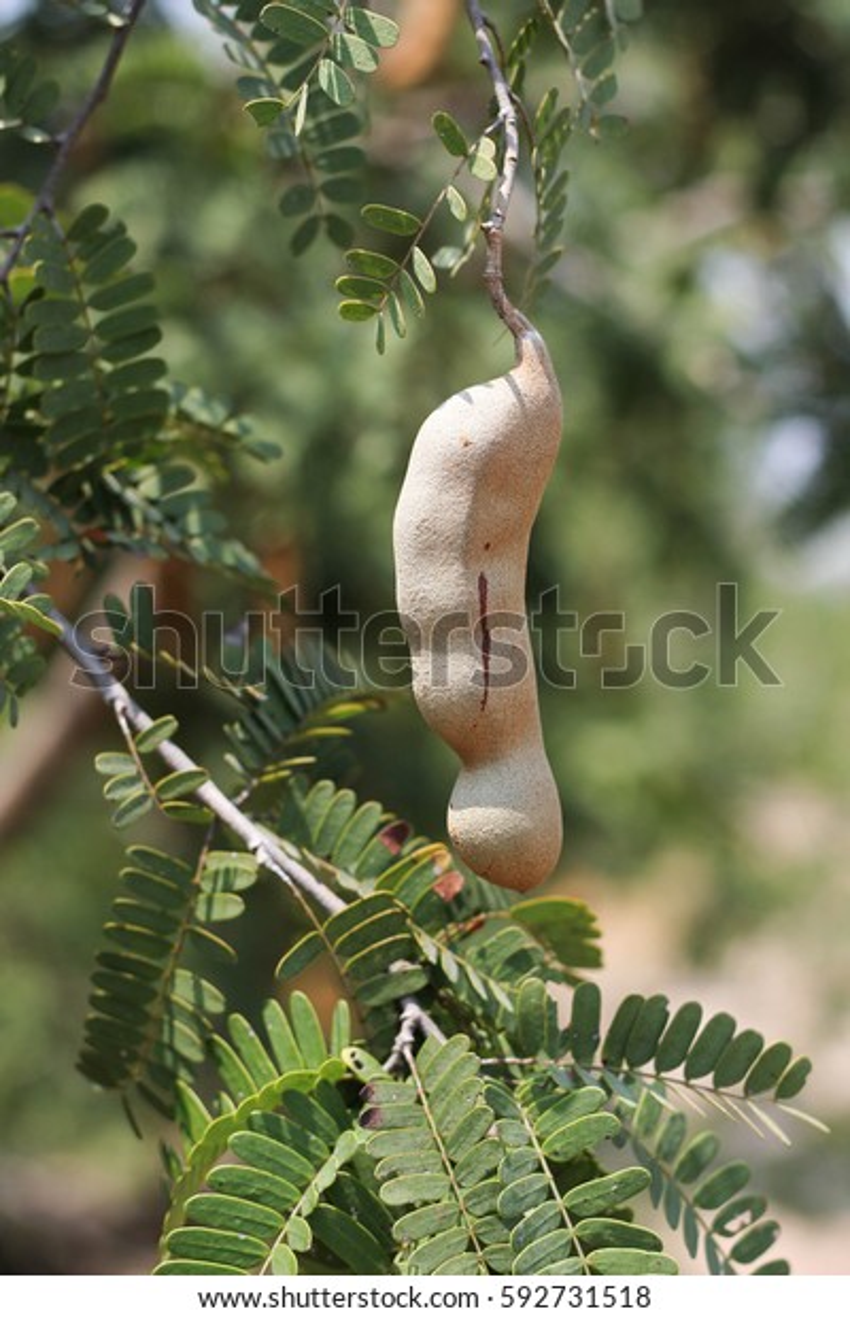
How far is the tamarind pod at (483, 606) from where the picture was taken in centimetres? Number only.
43.1
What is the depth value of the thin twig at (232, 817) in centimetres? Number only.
46.9
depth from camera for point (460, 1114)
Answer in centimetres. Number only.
43.4
